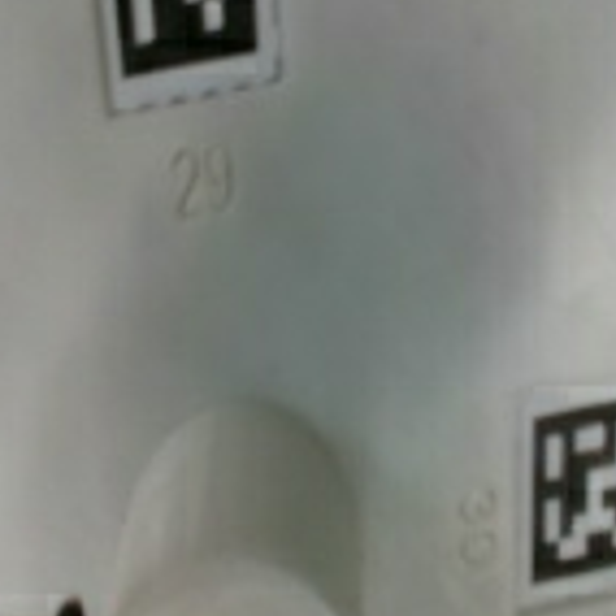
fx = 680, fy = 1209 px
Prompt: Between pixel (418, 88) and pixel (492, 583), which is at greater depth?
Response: Pixel (492, 583) is further away.

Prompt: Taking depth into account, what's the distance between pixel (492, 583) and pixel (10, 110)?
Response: Approximately 9.3 centimetres.

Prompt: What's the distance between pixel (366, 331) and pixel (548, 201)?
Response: 3.2 centimetres

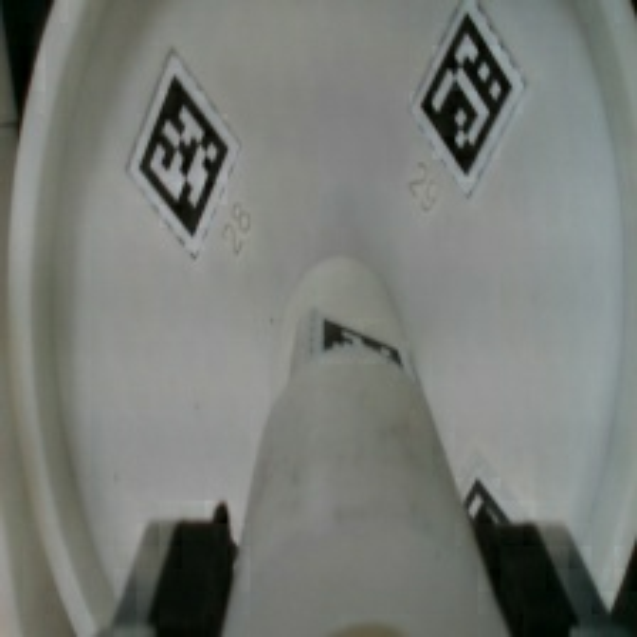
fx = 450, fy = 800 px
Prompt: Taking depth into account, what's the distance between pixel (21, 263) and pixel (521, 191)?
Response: Approximately 15.4 centimetres.

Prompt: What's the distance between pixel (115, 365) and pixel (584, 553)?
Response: 16.7 centimetres

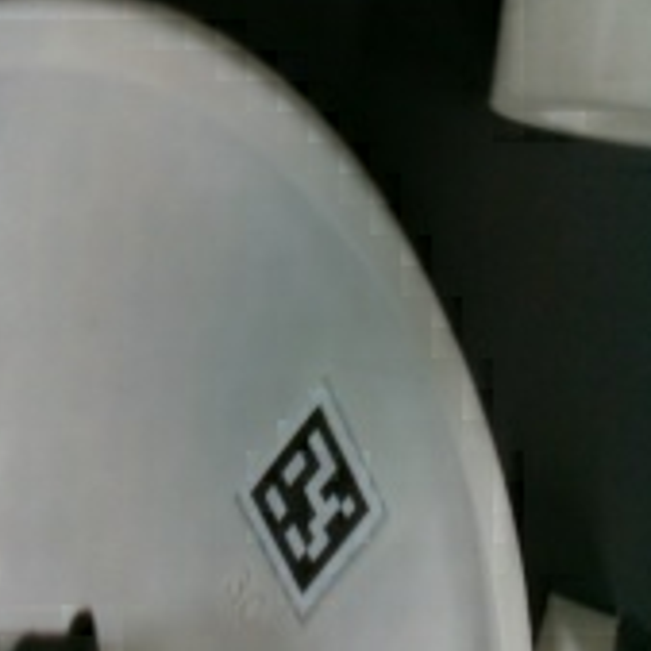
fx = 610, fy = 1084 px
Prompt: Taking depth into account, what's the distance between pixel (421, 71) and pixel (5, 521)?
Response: Approximately 10.8 centimetres.

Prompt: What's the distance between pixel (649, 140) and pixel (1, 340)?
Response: 13.7 centimetres

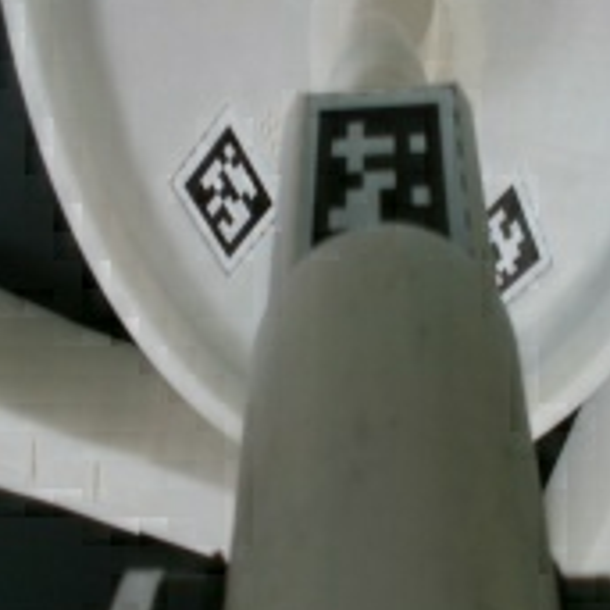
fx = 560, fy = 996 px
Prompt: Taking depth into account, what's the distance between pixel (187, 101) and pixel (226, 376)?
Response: Approximately 5.6 centimetres.

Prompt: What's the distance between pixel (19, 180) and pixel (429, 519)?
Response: 16.3 centimetres

